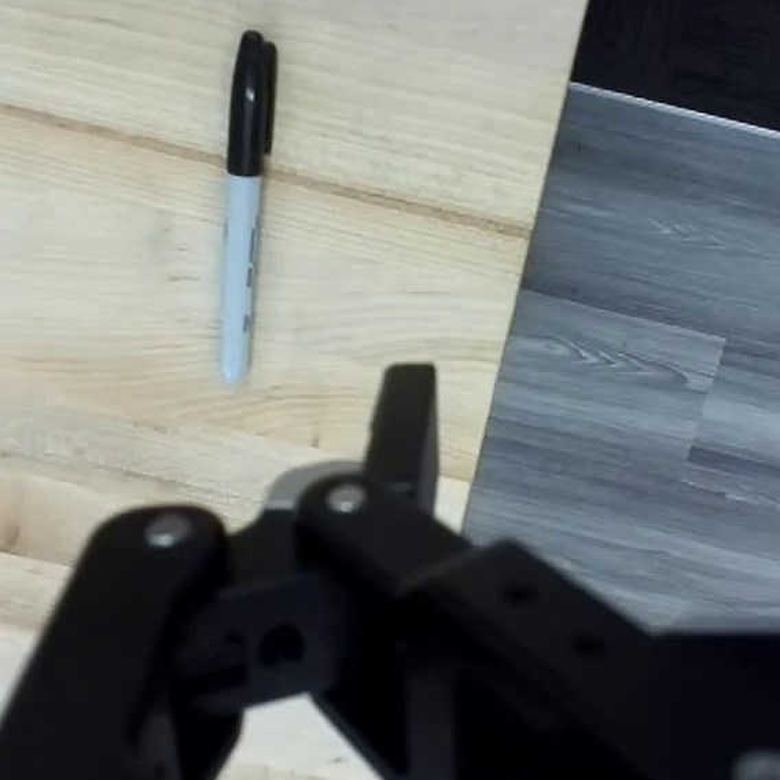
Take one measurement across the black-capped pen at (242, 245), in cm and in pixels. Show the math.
Real span ~ 13.8 cm
Endpoints: (234, 385), (256, 31)
Span in pixels = sqrt((256 - 234)**2 + (385 - 31)**2) = 355 px
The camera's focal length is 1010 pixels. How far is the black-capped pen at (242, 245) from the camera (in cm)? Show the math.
Depth = focal length * real span / span in pixels = 1010 * 13.8 / 355 = 39.3 cm
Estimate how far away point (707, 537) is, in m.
1.46
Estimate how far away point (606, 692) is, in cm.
7.9
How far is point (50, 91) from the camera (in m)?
0.37
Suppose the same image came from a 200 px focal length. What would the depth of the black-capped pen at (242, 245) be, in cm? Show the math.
Depth = focal length * real span / span in pixels = 200 * 13.8 / 355 = 7.8 cm
